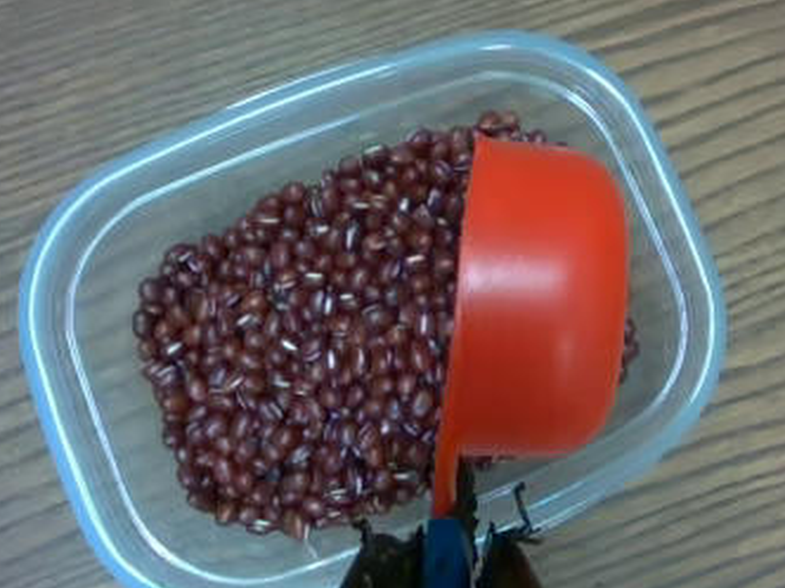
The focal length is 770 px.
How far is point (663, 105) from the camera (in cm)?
26.9
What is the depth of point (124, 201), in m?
0.181
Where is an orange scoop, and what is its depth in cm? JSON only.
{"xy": [533, 364], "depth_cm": 12.3}
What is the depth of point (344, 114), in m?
0.193
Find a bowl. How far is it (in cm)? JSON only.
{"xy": [228, 577], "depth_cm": 17.4}
